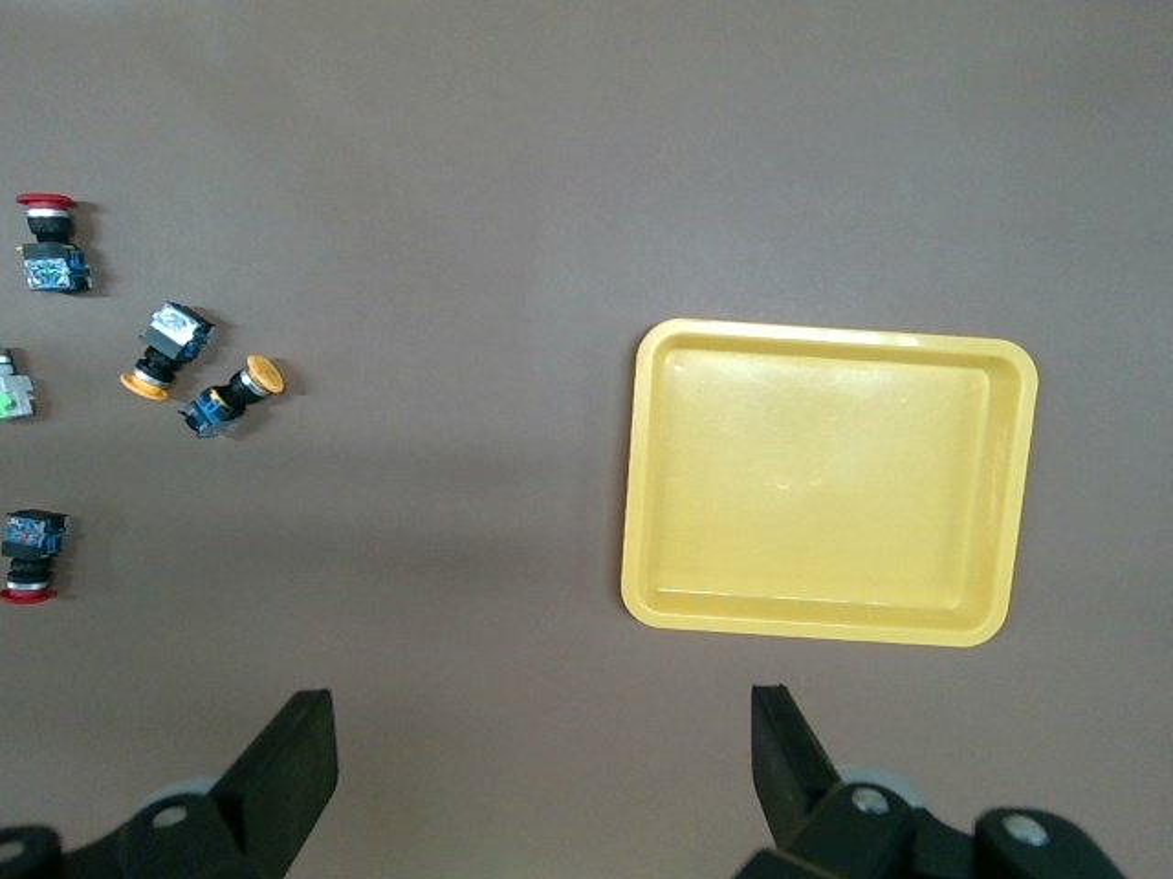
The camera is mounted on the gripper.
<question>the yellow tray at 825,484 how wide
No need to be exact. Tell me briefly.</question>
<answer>Roughly 336 millimeters.</answer>
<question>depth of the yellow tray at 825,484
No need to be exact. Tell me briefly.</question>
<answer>It's roughly 623 millimeters from the lens.</answer>
